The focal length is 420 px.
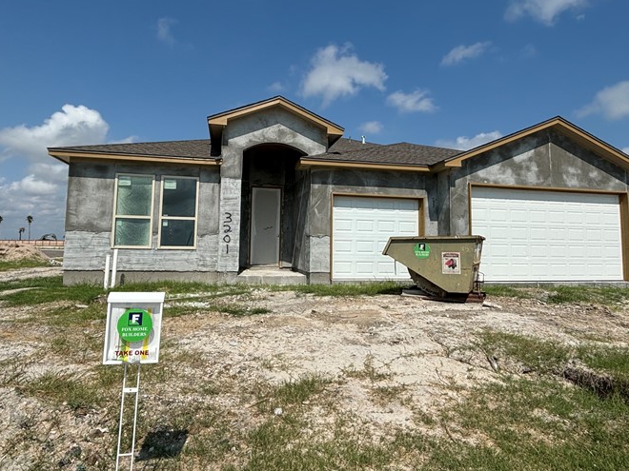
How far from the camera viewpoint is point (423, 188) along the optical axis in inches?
500

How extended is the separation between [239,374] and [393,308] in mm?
4401

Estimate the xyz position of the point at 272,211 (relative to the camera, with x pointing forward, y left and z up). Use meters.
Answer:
(15.03, 1.53, 0.88)

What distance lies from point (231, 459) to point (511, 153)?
1199 centimetres

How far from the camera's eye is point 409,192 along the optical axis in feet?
41.4

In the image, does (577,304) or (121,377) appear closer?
(121,377)

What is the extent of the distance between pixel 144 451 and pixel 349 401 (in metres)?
1.91

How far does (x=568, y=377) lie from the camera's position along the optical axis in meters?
5.05

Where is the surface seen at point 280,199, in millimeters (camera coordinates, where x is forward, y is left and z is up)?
(14995, 1219, 1317)

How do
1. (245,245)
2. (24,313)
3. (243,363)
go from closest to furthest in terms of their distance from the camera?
1. (243,363)
2. (24,313)
3. (245,245)

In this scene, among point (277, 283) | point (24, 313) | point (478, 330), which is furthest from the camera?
point (277, 283)

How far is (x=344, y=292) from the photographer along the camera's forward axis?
10564mm

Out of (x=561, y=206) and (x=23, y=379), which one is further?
(x=561, y=206)

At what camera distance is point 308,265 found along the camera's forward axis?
39.3ft

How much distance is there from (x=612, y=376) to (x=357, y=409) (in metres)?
3.05

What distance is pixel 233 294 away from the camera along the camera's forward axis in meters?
10.1

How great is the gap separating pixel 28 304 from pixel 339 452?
326 inches

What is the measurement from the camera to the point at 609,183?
42.8 feet

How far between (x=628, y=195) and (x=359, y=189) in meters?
8.49

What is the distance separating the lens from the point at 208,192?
12.4 m

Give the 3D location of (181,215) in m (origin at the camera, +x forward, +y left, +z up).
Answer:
(12.25, 3.88, 0.60)

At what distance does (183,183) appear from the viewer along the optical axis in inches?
482

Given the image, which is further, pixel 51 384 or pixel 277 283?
pixel 277 283
